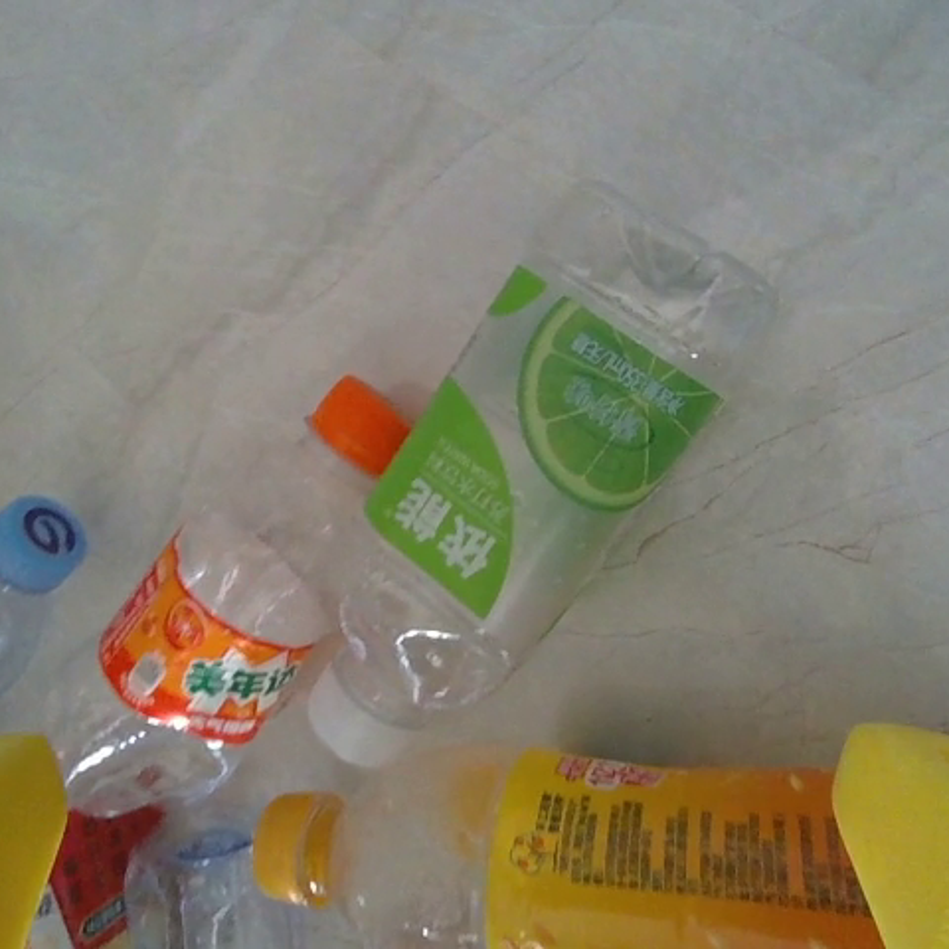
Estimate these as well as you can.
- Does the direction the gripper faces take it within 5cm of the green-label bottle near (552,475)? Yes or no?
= Yes.
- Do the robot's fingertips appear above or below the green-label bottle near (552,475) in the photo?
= Below.
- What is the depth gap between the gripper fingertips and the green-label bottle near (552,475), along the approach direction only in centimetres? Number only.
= 8.6
